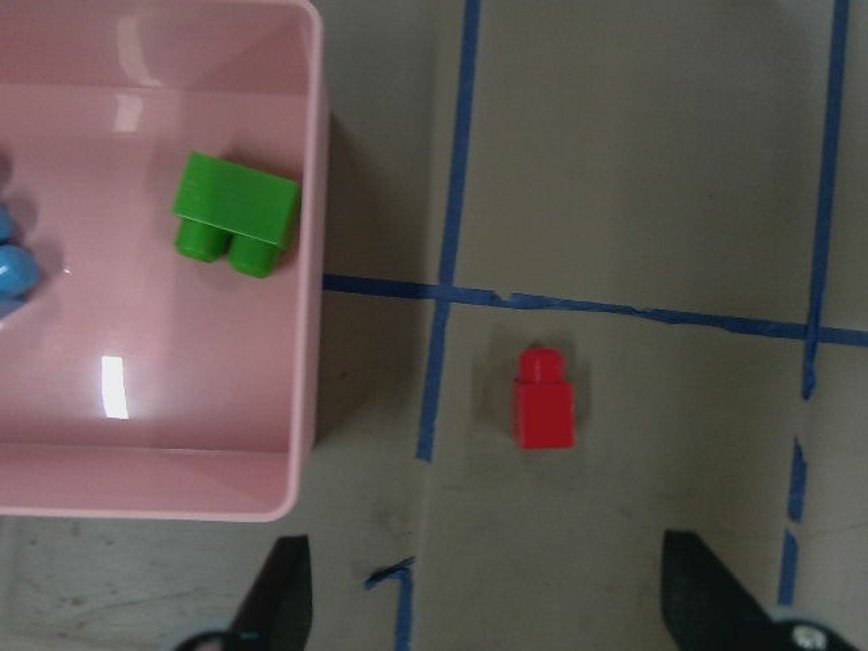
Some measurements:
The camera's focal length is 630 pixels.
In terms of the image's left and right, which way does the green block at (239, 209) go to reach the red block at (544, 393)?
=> right
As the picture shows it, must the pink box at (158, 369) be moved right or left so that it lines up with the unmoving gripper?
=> right
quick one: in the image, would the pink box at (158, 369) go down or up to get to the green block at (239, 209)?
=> up
